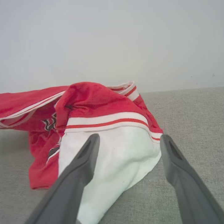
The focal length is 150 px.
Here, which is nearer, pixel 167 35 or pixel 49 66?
pixel 167 35

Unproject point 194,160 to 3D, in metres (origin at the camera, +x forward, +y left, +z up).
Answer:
(0.167, -0.093, -0.056)

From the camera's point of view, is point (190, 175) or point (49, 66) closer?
point (190, 175)

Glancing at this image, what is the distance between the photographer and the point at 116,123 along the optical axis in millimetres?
170

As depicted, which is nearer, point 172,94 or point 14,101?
point 14,101

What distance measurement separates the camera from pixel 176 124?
0.226 m

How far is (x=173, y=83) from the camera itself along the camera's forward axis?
52.6 centimetres

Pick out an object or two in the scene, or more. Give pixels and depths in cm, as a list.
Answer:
- pale wall (84, 40): 52.3 cm
- garment (112, 146): 15.9 cm

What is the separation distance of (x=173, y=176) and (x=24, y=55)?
67.7 centimetres

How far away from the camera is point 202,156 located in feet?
0.555

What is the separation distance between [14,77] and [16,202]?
60.2cm

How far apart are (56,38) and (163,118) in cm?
47.9

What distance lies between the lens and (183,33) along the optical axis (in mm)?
440

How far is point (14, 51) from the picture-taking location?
60.2cm

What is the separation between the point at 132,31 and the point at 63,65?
28.0 centimetres

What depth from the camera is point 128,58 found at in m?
0.520

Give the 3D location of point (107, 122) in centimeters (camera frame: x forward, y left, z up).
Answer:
(17.2, 0.5, -1.2)

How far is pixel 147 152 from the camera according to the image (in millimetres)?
163
